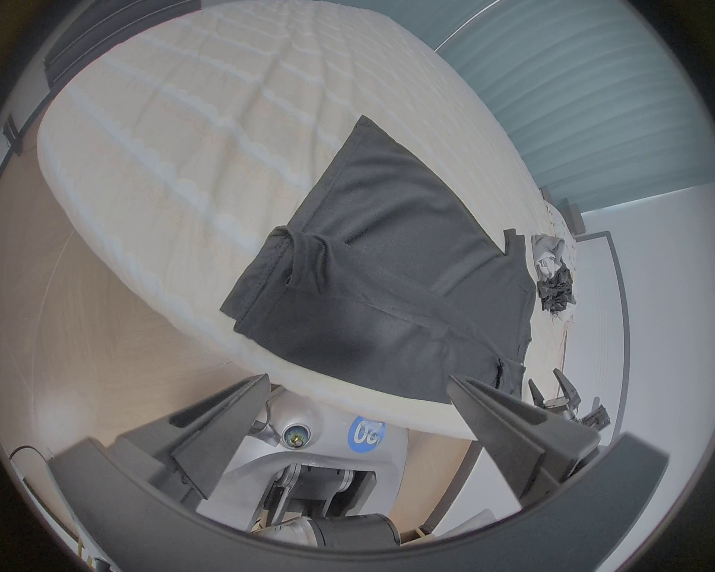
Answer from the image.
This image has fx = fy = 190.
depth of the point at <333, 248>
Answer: 0.164 m
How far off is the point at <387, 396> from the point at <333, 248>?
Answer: 0.167 m
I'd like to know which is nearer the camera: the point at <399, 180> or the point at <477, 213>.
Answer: the point at <399, 180>
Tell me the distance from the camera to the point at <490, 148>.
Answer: 0.449 m
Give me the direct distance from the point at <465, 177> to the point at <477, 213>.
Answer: 0.077 m
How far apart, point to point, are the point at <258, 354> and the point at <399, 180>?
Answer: 0.238 m
